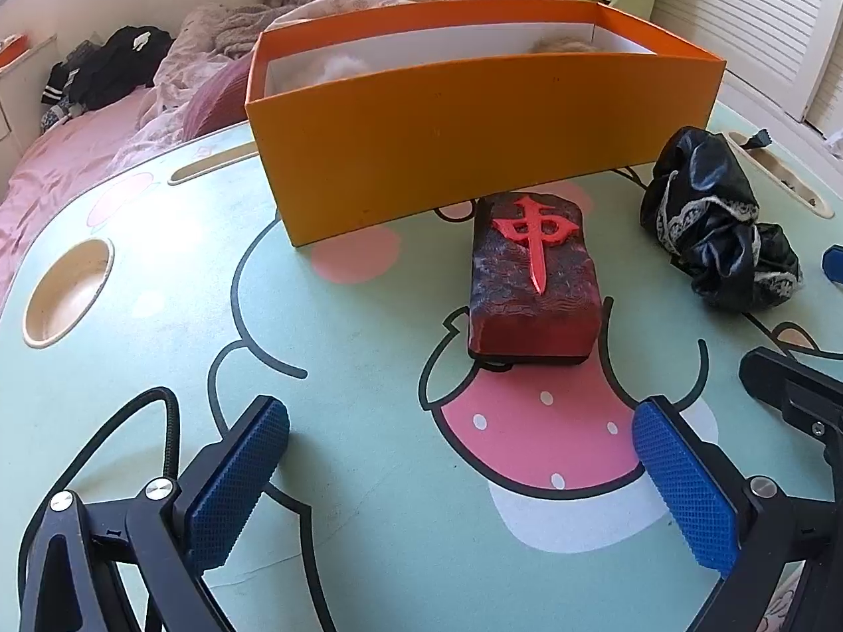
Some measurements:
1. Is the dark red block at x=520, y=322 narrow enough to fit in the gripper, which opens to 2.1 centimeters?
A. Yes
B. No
B
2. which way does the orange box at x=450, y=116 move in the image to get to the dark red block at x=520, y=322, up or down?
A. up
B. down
B
